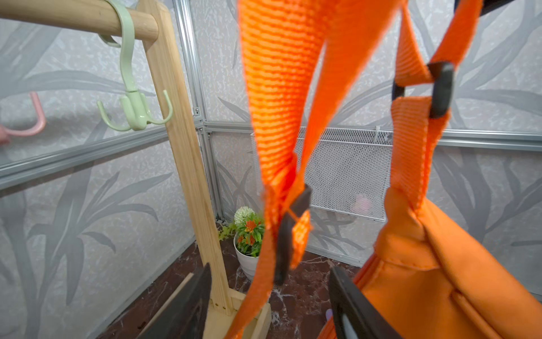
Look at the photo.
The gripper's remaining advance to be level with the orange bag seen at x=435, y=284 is 1 cm.
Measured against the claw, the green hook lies left.
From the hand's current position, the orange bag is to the right.
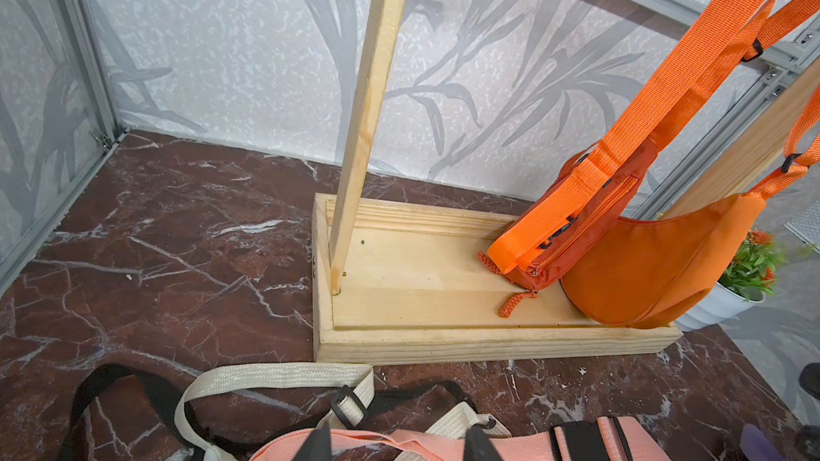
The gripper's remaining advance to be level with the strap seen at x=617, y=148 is 36 cm.
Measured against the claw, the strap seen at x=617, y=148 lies right.
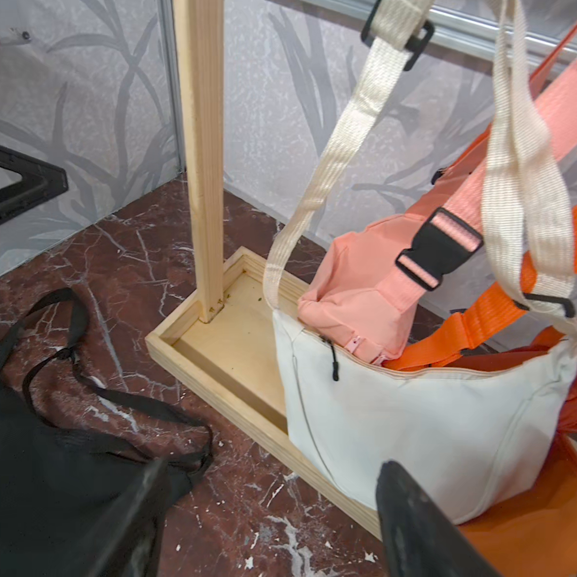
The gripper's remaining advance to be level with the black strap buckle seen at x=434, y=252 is 19 cm.
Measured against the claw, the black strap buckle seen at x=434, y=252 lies right.
